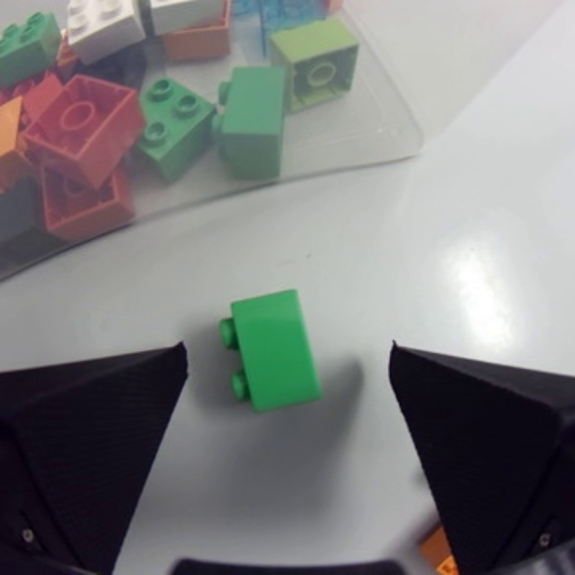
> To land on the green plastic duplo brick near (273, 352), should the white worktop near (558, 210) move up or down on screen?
Down
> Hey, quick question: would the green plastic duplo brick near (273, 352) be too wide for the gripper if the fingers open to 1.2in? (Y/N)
N
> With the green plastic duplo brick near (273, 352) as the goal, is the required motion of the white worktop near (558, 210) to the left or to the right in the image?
Left
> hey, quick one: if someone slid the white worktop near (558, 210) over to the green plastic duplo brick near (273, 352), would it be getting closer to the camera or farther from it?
Closer
